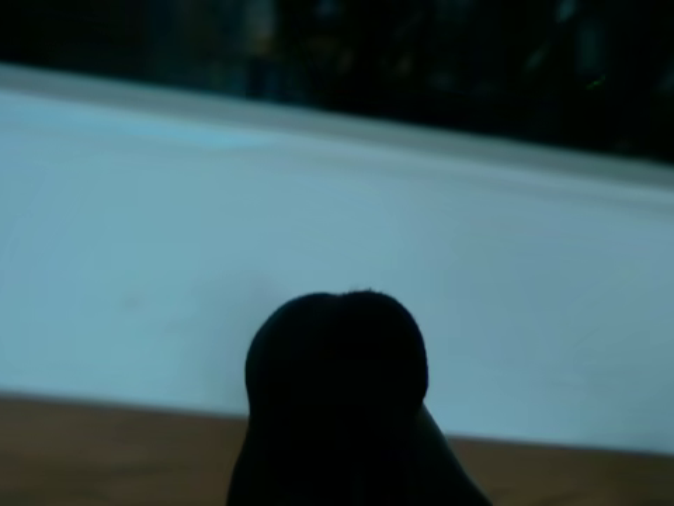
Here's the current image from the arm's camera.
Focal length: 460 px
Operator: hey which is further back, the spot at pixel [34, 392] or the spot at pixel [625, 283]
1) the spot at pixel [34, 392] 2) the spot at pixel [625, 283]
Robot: 1
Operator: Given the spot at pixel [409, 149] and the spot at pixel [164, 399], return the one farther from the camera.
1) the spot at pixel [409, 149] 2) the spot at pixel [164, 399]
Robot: 2
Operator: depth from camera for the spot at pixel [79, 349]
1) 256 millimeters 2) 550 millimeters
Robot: 2
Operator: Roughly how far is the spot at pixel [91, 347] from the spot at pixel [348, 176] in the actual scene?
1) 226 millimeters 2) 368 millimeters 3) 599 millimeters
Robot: 2
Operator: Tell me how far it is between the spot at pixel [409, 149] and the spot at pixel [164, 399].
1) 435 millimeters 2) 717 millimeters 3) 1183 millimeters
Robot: 1
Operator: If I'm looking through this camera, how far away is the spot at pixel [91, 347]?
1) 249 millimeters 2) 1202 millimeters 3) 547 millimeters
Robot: 3
